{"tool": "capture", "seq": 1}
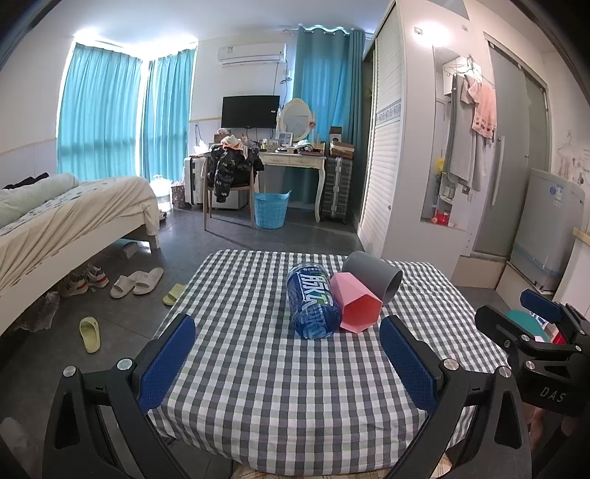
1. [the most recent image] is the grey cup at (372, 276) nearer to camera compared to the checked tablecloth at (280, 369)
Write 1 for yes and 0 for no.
0
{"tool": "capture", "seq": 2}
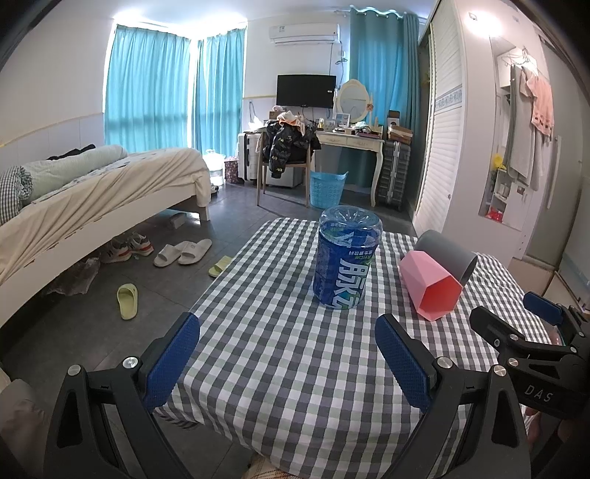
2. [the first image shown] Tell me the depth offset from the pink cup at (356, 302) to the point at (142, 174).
2.699 m
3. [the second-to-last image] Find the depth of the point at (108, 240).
1.087 m
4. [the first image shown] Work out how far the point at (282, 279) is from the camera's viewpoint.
0.438 m
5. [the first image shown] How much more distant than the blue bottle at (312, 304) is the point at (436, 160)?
0.794 m
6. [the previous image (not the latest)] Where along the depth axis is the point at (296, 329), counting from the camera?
0.304 m
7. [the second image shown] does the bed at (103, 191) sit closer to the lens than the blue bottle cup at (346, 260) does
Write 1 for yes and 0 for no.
0
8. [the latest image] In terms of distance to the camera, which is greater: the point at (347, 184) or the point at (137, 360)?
the point at (347, 184)
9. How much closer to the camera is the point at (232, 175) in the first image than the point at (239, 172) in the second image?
1.023 m
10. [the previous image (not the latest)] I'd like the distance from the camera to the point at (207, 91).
2.397 m
